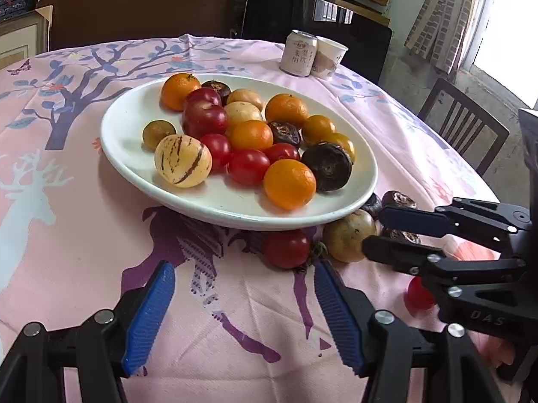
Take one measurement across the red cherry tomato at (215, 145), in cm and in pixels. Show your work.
Physical size ~ 2.9 cm
Edges: (211, 133), (224, 167)
Size in the image = sqrt((224 - 211)**2 + (167 - 133)**2) = 36 px
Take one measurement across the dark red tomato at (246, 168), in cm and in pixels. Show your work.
Physical size ~ 2.7 cm
Edges: (239, 183), (255, 150)
Size in the image = sqrt((255 - 239)**2 + (183 - 150)**2) = 37 px
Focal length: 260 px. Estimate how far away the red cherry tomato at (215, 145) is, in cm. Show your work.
Depth = focal length * physical size / size in the image = 260 * 2.9 / 36 = 20.9 cm
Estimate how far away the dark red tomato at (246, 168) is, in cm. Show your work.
Depth = focal length * physical size / size in the image = 260 * 2.7 / 37 = 19.0 cm
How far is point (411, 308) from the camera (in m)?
0.164
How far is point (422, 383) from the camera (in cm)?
11.7
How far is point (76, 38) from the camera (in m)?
0.779
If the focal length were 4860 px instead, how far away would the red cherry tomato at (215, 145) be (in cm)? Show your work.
Depth = focal length * physical size / size in the image = 4860 * 2.9 / 36 = 391.5 cm
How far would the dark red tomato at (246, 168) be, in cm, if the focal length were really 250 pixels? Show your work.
Depth = focal length * physical size / size in the image = 250 * 2.7 / 37 = 18.2 cm
